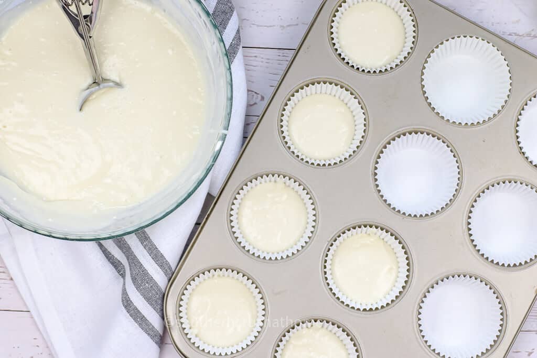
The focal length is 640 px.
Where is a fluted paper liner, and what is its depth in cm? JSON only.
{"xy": [466, 80], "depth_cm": 50.1}
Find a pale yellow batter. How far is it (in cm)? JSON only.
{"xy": [364, 268], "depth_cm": 49.8}
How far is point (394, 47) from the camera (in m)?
0.490
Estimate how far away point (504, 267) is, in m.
0.487
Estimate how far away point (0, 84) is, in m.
0.415
